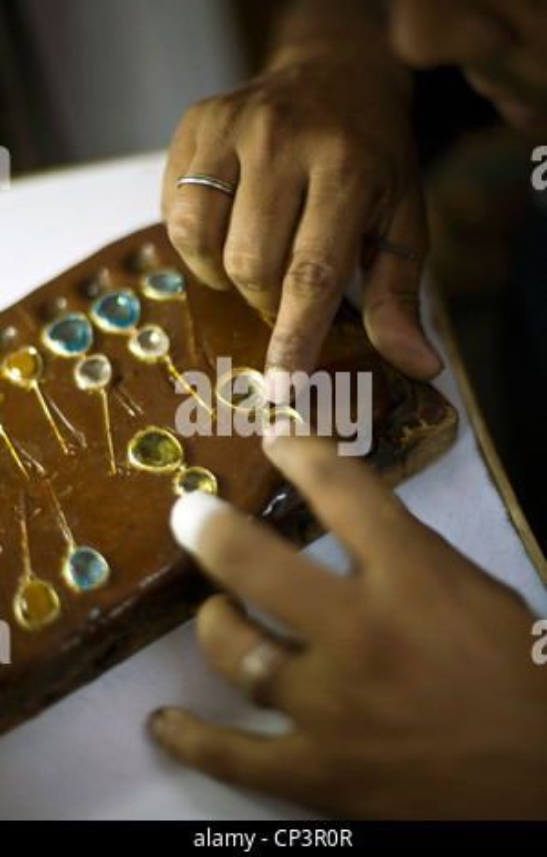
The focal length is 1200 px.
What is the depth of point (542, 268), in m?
0.540
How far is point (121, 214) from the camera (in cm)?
49.9
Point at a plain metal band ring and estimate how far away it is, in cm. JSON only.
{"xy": [206, 183], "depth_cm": 40.6}
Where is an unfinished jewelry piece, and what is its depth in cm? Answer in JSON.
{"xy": [33, 591], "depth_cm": 36.6}
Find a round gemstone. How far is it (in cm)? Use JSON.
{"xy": [155, 451], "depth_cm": 39.0}
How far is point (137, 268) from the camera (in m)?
0.434
